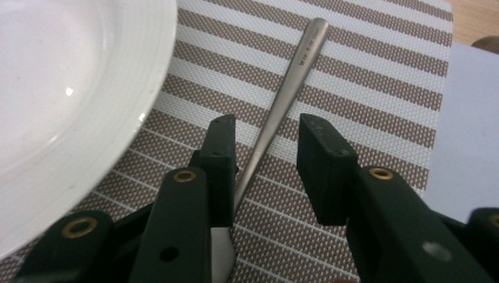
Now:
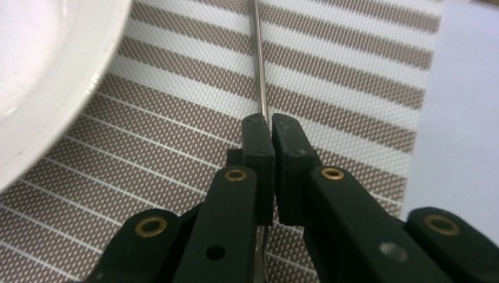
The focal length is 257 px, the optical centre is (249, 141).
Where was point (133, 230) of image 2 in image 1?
on the gripper
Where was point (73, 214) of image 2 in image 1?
hidden
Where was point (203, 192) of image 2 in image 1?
hidden
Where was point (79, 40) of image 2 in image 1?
[123, 78]
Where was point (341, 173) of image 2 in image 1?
on the gripper
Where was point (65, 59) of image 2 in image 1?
[110, 96]
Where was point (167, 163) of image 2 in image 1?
hidden
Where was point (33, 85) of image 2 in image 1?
[71, 114]
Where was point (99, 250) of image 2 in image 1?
hidden
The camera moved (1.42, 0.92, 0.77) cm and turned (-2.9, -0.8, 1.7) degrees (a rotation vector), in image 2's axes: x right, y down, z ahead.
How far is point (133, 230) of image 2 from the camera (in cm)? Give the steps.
Match in image 1: it moves with the camera, so can't triangulate
Depth: about 5.8 cm
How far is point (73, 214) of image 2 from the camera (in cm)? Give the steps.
Match in image 1: hidden, so can't triangulate
Depth: about 11.1 cm
